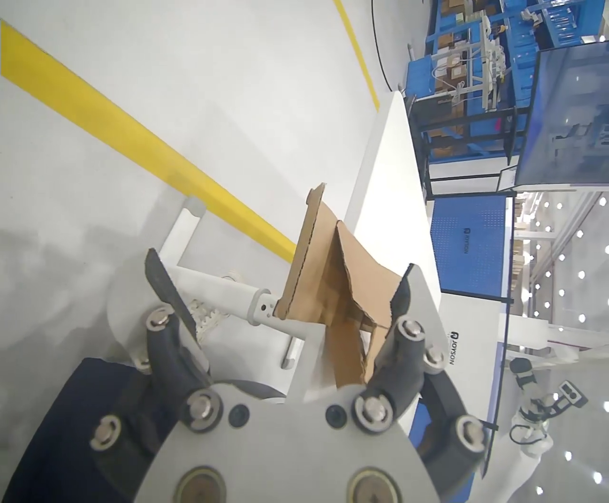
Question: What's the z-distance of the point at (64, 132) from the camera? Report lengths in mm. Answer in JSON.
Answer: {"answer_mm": 458}

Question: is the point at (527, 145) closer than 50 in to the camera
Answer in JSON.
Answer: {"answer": false}

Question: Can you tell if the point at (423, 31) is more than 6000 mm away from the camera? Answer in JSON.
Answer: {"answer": false}

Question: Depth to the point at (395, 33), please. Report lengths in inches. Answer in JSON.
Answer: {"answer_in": 82.2}

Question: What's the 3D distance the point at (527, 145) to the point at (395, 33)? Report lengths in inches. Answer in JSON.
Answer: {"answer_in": 63.9}

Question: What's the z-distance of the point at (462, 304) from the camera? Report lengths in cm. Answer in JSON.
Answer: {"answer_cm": 287.4}

